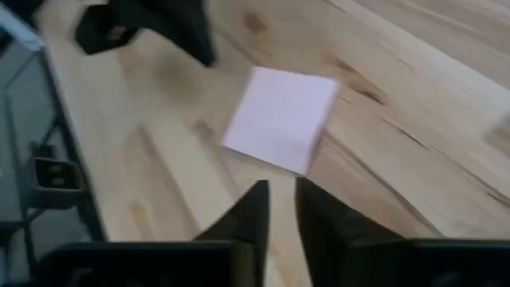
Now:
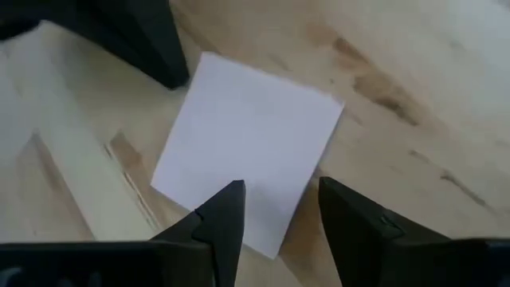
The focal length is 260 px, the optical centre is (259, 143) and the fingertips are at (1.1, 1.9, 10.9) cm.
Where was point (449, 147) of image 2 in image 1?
[401, 116]
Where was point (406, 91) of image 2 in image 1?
[375, 85]
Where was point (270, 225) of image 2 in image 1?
[294, 156]
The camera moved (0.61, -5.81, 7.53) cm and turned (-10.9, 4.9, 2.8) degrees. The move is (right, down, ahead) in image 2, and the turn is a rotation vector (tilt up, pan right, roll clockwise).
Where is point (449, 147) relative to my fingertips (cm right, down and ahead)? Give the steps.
In image 1: (401, 116)
Lens distortion: small
Without the rotation = (401, 116) rotated by (10.9, -4.9, -2.8) degrees = (376, 60)
Disparity in y = 60 - 147 = -87 px
Pixels from centre = 60 - 143 = -83 px
Depth = (focal length * move down - pixels from centre * move ahead) / disparity = (260 * (-5.81) - (-83) * 7.53) / (-87) = (-1510.6 - (-624.99)) / (-87) = -885.61 / (-87) = 10.2 cm
Right of the camera = (x - centre x) * depth / focal length = (449 - 259) * 10.2 / 260 = 7.5 cm
Down from the camera = (y - centre y) * depth / focal length = (147 - 143) * 10.2 / 260 = 0.2 cm
Offset = (right, down, depth) - fingertips = (7.5, 0.2, 10.2) - (1.1, 1.9, 10.9) = (6.4, -1.7, -0.7) cm
Is that point where the fingertips would close? no
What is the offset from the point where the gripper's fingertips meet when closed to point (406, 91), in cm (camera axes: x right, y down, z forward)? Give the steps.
In image 1: (375, 85)
Lens distortion: small
Without the rotation = (375, 85) rotated by (10.9, -4.9, -2.8) degrees = (351, 28)
Disparity in y = 28 - 91 = -63 px
Pixels from centre = 28 - 143 = -115 px
Depth = (focal length * move down - pixels from centre * move ahead) / disparity = (260 * (-5.81) - (-115) * 7.53) / (-63) = (-1510.6 - (-865.95)) / (-63) = -644.65 / (-63) = 10.2 cm
Right of the camera = (x - centre x) * depth / focal length = (406 - 259) * 10.2 / 260 = 5.8 cm
Down from the camera = (y - centre y) * depth / focal length = (91 - 143) * 10.2 / 260 = -2.0 cm
Offset = (right, down, depth) - fingertips = (5.8, -2.0, 10.2) - (1.1, 1.9, 10.9) = (4.7, -3.9, -0.7) cm
Is that point where the fingertips would close? no
